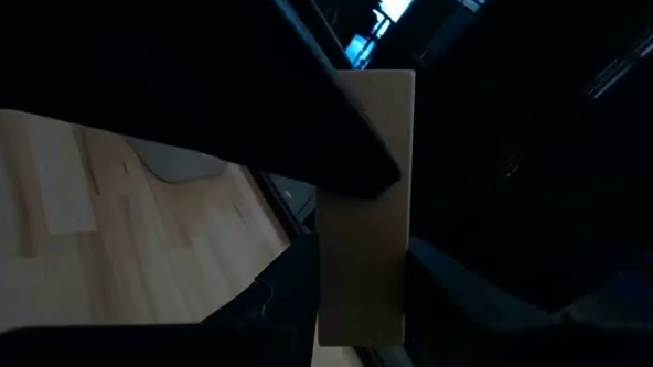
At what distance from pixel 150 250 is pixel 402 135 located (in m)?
0.379

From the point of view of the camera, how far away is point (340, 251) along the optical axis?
0.094m

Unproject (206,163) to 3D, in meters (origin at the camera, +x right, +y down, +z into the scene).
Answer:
(-0.175, -0.029, 0.525)

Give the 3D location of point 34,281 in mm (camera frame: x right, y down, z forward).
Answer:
(-250, 84, 303)

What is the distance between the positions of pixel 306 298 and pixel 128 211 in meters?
0.404

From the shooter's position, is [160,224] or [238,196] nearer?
[160,224]

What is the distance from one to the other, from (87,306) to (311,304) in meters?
0.320

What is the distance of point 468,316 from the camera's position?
62 mm

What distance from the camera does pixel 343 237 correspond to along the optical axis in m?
0.093

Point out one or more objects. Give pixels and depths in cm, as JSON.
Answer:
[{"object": "wooden block", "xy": [364, 208], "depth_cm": 9.2}]

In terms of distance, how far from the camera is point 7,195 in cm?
34.2

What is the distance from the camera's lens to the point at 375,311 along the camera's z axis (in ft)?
0.316

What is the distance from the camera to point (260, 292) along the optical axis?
0.225 feet

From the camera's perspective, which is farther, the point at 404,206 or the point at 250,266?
the point at 250,266

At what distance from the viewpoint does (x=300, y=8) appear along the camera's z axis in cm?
10.6

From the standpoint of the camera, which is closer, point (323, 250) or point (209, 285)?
point (323, 250)

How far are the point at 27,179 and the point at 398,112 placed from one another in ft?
1.407

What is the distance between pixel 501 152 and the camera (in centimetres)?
148.6
